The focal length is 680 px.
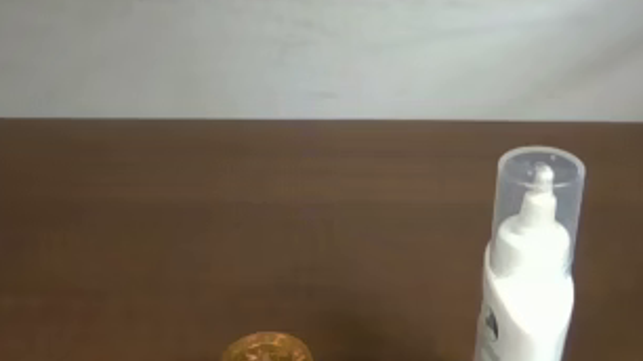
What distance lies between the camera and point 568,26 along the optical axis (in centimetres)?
58.2

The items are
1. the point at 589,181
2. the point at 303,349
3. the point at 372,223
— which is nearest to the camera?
the point at 303,349

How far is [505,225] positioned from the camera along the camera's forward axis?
241 mm

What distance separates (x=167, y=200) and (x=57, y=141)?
16.1 cm

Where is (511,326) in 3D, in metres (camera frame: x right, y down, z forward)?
(0.067, 0.052, 0.237)

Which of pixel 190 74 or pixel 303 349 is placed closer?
pixel 303 349

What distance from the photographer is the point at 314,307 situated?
15.40 inches

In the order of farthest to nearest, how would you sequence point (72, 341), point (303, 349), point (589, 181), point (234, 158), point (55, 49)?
point (55, 49)
point (234, 158)
point (589, 181)
point (72, 341)
point (303, 349)

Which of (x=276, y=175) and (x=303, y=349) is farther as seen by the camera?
(x=276, y=175)

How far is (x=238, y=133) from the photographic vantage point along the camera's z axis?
24.32 inches

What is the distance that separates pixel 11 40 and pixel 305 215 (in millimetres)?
338

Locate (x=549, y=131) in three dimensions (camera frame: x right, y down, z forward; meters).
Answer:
(0.204, -0.044, 0.606)

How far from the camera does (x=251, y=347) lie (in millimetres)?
285

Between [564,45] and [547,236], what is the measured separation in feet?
1.33

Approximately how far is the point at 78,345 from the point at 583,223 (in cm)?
33.2

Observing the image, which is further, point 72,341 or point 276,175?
point 276,175

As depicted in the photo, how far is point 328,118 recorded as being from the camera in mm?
639

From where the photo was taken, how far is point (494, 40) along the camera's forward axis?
59.3cm

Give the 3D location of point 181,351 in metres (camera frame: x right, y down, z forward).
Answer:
(-0.074, 0.091, 0.361)

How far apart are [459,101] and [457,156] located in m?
0.08

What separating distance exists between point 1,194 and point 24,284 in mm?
133

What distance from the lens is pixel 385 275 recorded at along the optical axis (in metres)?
0.42

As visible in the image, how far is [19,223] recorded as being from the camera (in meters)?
0.49
